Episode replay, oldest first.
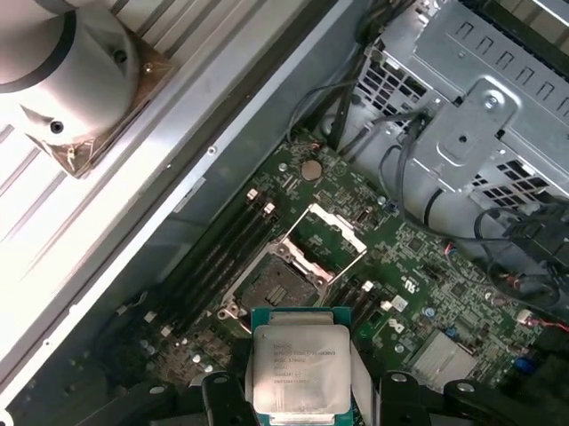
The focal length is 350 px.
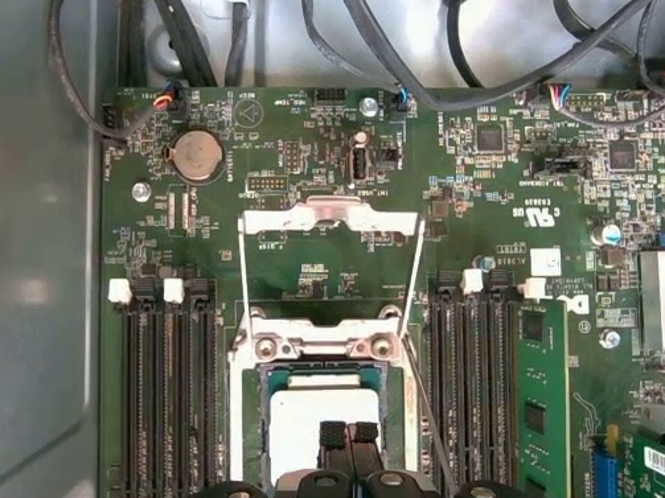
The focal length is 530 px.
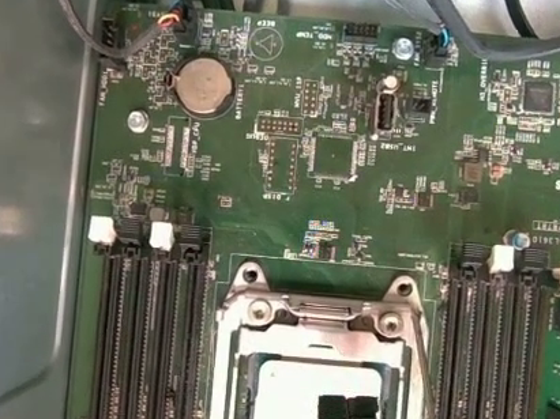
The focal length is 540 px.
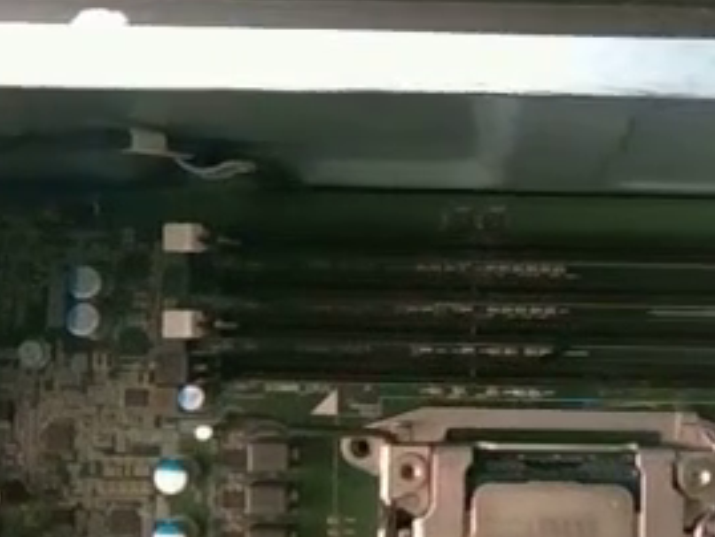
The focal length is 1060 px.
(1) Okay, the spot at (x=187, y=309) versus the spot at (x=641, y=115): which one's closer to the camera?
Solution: That's the spot at (x=641, y=115).
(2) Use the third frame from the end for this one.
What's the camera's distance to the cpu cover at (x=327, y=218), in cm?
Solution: Estimated at 21.2 centimetres.
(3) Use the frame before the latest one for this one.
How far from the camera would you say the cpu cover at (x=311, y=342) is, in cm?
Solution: The depth is 18.9 centimetres.
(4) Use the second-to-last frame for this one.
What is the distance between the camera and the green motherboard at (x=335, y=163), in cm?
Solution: It's about 19.7 centimetres away.
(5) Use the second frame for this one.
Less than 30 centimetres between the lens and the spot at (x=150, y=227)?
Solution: yes
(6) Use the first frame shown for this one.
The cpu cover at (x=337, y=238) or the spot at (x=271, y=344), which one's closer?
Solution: That would be the spot at (x=271, y=344).
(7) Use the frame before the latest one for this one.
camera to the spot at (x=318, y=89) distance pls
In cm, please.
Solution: Looks like 19.8 centimetres.
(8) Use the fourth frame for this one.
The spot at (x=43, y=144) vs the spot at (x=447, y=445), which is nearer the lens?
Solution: That would be the spot at (x=43, y=144).
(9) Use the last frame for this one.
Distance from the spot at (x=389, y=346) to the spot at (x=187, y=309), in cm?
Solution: That's roughly 4.9 centimetres.
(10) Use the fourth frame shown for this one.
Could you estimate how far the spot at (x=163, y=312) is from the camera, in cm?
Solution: I'd say 26.9 centimetres.
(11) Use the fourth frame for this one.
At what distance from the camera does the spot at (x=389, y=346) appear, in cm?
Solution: Roughly 26.0 centimetres from the viewpoint.
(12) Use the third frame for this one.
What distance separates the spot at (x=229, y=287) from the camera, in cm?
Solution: Roughly 19.8 centimetres.
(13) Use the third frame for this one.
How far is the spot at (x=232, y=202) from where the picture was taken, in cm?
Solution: Its depth is about 19.9 centimetres.
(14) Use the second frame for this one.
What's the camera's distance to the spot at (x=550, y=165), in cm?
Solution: Approximately 21.5 centimetres.
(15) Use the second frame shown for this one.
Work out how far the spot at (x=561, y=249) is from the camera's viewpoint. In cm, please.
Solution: 22.3 centimetres from the camera.
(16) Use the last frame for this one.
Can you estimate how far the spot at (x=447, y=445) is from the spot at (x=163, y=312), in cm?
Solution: My estimate is 7.8 centimetres.
